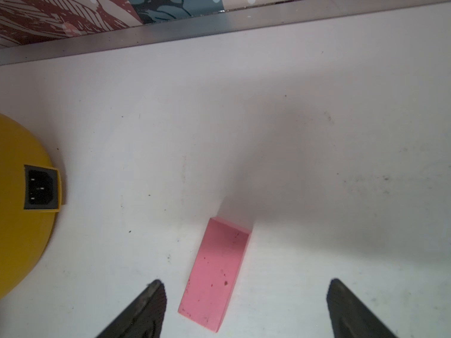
claw tip to the pink block distance: 0.042 metres
